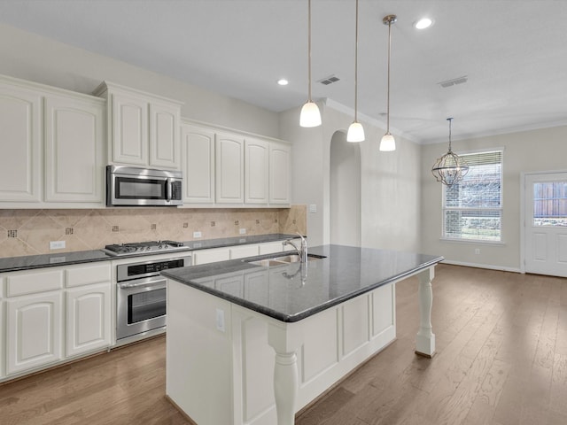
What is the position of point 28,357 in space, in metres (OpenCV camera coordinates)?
(-1.95, 1.11, 2.31)

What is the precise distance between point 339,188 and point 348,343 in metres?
3.53

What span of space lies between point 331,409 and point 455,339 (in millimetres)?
1768

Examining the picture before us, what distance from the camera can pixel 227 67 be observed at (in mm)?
3402

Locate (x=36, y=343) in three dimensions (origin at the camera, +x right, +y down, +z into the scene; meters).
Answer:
(-1.92, 1.02, 2.34)

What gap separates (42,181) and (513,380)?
13.6 feet

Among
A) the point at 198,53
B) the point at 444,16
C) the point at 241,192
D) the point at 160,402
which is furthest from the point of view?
the point at 241,192

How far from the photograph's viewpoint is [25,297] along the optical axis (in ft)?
7.48

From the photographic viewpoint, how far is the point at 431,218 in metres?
7.21

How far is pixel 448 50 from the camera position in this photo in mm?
3004

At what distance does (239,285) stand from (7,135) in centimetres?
232

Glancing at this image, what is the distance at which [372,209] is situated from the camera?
18.0 feet

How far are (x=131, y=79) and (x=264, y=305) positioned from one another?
10.5 feet

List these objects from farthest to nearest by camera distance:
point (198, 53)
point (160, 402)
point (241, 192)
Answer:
point (241, 192)
point (198, 53)
point (160, 402)

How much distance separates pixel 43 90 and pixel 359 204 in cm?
435

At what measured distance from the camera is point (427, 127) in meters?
6.03

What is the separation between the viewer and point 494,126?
5.89m

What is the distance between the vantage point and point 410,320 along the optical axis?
3564 mm

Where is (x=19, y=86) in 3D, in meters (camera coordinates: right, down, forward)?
(-2.12, -1.01, 2.42)

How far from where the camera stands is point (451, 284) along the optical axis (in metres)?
5.20

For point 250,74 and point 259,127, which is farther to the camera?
point 259,127

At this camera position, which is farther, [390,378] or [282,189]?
[282,189]
